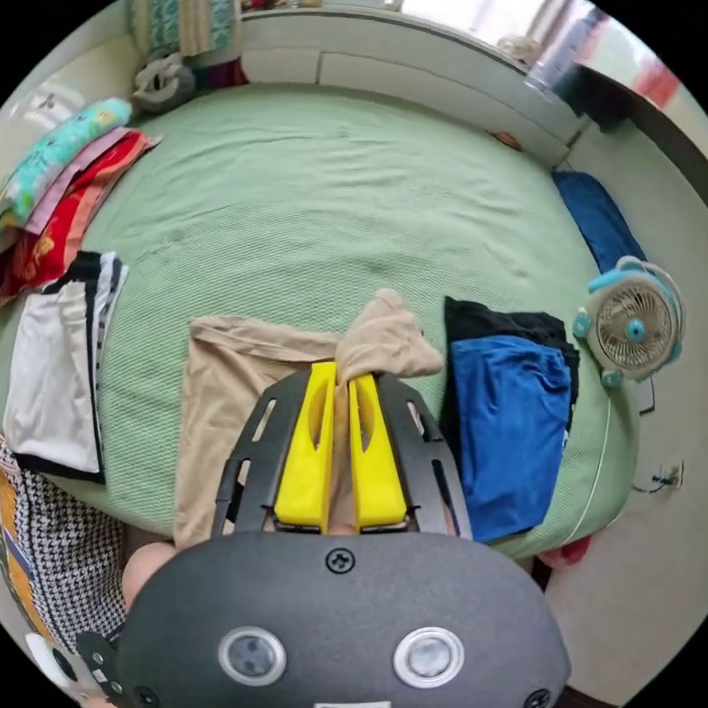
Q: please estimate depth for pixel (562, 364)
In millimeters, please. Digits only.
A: 347
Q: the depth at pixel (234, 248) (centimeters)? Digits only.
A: 41.2
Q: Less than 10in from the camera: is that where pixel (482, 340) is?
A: Nope.
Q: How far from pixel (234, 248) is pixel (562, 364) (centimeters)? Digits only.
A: 64.0
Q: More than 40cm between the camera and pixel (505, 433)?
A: Nope.
